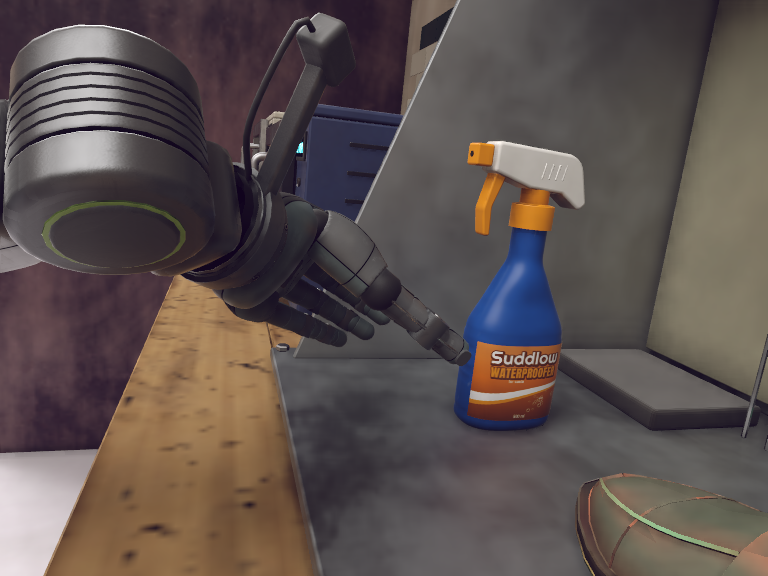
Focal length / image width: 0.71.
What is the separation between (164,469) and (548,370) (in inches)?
11.53

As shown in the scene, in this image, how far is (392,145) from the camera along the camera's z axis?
533mm

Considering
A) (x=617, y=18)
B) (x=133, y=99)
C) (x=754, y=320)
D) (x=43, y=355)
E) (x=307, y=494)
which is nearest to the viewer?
(x=133, y=99)

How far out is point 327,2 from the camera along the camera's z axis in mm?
1869

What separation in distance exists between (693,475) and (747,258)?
0.248 m

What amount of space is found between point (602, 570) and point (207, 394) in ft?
1.114

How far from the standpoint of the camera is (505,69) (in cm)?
54.4

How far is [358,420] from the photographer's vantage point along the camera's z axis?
0.437 meters

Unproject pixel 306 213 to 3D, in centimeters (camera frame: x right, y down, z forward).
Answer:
(-4.3, -4.2, 30.8)

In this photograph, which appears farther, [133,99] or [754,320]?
[754,320]

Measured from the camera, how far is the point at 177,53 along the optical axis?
178.6 centimetres

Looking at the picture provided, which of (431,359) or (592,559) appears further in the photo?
(431,359)

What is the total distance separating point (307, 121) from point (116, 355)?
1.953m

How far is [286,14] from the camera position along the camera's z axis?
1844 millimetres

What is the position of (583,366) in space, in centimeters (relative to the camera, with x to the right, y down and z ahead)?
(20.5, 8.1, 56.4)

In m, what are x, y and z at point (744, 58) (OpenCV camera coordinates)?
(0.360, -0.229, 0.548)

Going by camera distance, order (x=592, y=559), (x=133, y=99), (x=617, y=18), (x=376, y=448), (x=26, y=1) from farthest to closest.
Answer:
1. (x=26, y=1)
2. (x=617, y=18)
3. (x=376, y=448)
4. (x=592, y=559)
5. (x=133, y=99)

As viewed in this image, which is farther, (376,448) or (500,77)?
(500,77)

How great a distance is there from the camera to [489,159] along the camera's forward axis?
1.312 feet

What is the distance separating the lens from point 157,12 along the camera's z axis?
5.723 feet

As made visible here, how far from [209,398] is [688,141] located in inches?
22.72

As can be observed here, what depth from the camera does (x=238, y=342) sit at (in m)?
0.624

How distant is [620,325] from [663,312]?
49 millimetres
